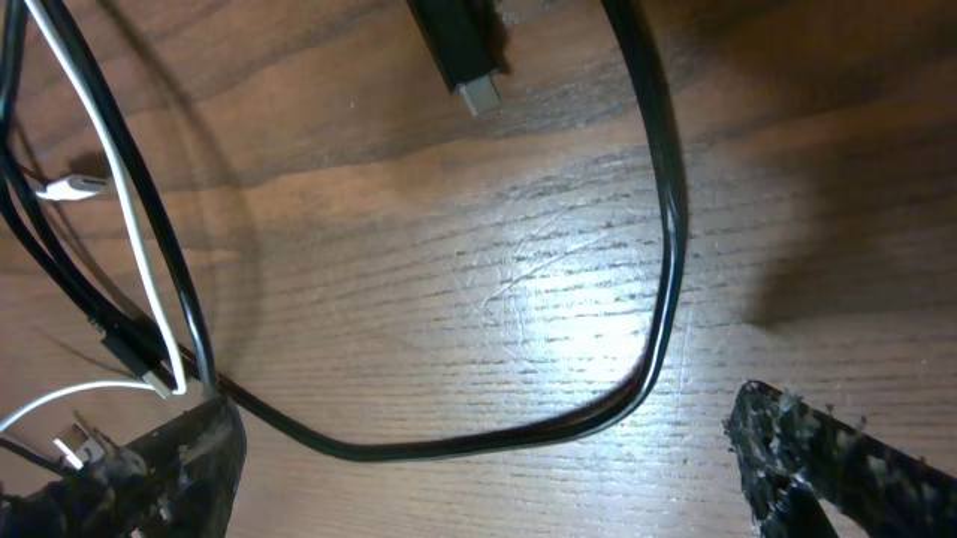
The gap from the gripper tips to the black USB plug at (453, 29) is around 8.5 cm.
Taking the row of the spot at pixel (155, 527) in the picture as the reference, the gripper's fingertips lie above it.
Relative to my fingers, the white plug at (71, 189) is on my left.
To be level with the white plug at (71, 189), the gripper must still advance 8.9 cm.
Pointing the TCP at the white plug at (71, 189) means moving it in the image up.
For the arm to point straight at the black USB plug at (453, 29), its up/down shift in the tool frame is 7.4 cm up.
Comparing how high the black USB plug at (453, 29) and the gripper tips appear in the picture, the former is higher.
